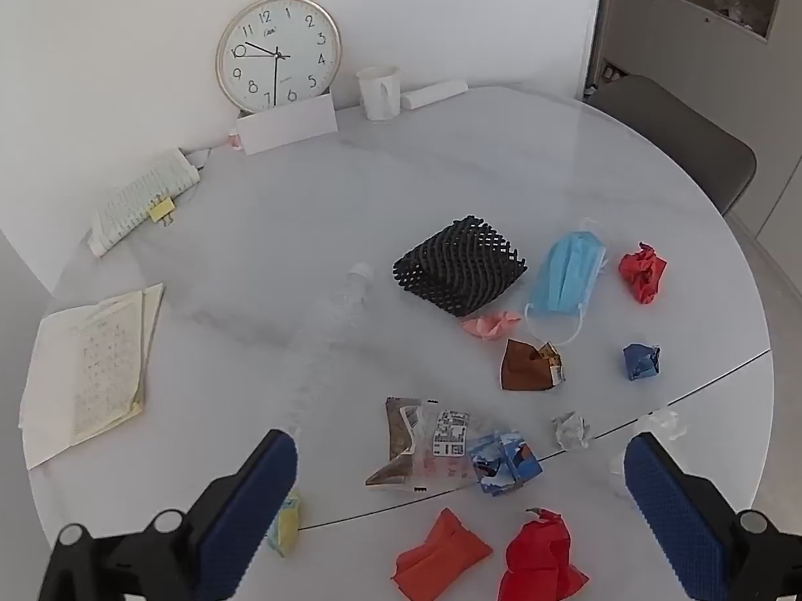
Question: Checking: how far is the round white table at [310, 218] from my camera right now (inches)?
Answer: 21.8 in

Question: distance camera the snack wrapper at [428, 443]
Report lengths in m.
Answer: 0.319 m

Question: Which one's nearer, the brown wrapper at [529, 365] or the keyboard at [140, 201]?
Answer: The brown wrapper

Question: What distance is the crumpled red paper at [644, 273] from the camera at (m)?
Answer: 0.457 m

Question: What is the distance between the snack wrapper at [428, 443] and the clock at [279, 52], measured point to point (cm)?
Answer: 74.6 cm

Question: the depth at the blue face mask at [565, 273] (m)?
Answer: 0.436 m

